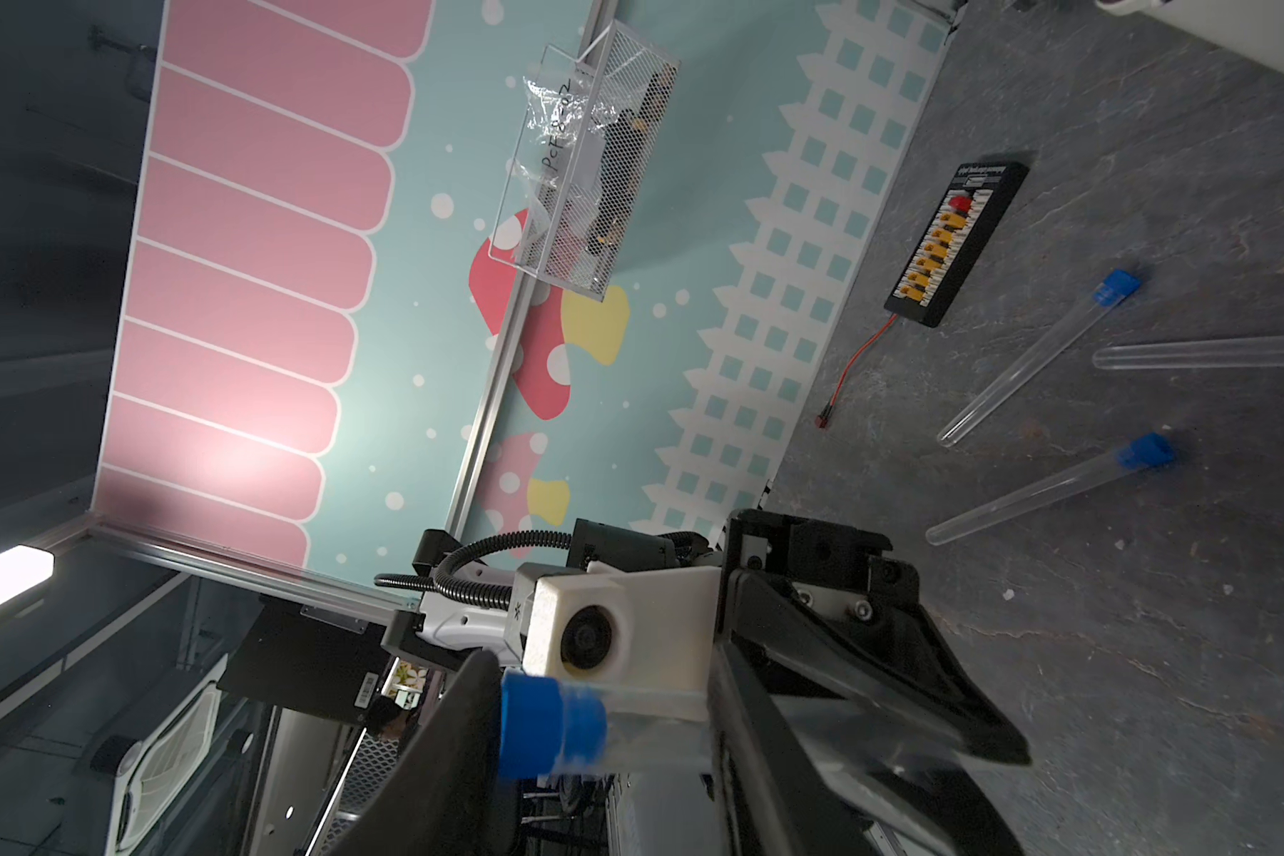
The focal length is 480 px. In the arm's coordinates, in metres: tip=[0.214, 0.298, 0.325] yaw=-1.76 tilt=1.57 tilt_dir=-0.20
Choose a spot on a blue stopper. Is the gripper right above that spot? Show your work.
Blue stopper: at (550, 722)
Going straight down, the gripper lands at: (604, 688)
Error right in the picture ≈ -0.002 m
Error up in the picture ≈ -0.007 m
Picture right, in the arm's axes = (cos(yaw), sin(yaw)) = (cos(-1.76), sin(-1.76)) = (-0.188, -0.982)
Picture up, in the arm's axes = (-sin(yaw), cos(yaw)) = (0.982, -0.188)
Move = error right × picture right + error up × picture up = -0.002 × (-0.188, -0.982) + (-0.007) × (0.982, -0.188) = (-0.006, 0.003) m
New position = tip + move = (0.214, 0.298) + (-0.006, 0.003) = (0.208, 0.301) m
Distance to move = √((-0.006)² + 0.003²) = 0.007 m
Lined up (within 0.02 m)? 0.007 < 0.02, so yes
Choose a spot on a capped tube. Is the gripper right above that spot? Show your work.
Capped tube: at (1024, 367)
Going straight down, the gripper lands at: (604, 688)
Error right in the picture ≈ 0.068 m
Error up in the picture ≈ 0.279 m
Picture right, in the arm's axes = (cos(yaw), sin(yaw)) = (cos(-1.76), sin(-1.76)) = (-0.188, -0.982)
Picture up, in the arm's axes = (-sin(yaw), cos(yaw)) = (0.982, -0.188)
Move = error right × picture right + error up × picture up = 0.068 × (-0.188, -0.982) + 0.279 × (0.982, -0.188) = (0.261, -0.119) m
New position = tip + move = (0.214, 0.298) + (0.261, -0.119) = (0.475, 0.179) m
Distance to move = √(0.261² + (-0.119)²) = 0.287 m
Lined up (within 0.02 m)? 0.287 ≥ 0.02, so no
